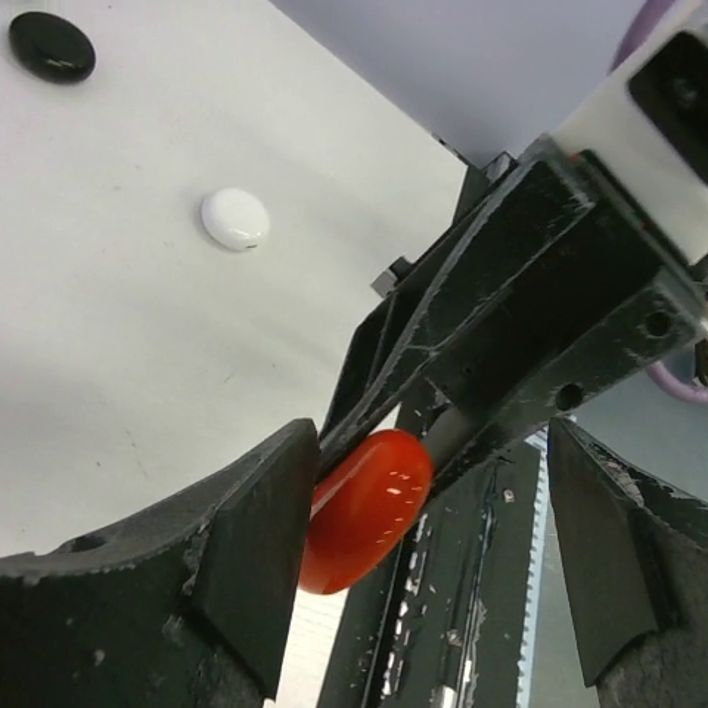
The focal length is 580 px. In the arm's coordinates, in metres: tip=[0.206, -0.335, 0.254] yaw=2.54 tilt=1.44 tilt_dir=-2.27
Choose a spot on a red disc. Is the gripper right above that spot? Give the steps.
Red disc: pixel (372, 497)
Going straight down, the gripper lands at: (405, 440)
Offset right in the picture ≈ -0.007 m
Offset up in the picture ≈ -0.016 m
Picture right, in the arm's axes = (cos(yaw), sin(yaw)) = (cos(2.54), sin(2.54)) = (-0.824, 0.566)
Picture up, in the arm's axes = (-sin(yaw), cos(yaw)) = (-0.566, -0.824)
Move = offset right × picture right + offset up × picture up = -0.007 × (-0.824, 0.566) + (-0.016) × (-0.566, -0.824) = (0.015, 0.009) m
Target = tip + move = (0.206, -0.335) + (0.015, 0.009) = (0.221, -0.326) m
Distance to move = √(0.015² + 0.009²) = 0.017 m
Lined up (within 0.02 m)? 0.017 < 0.02, so yes
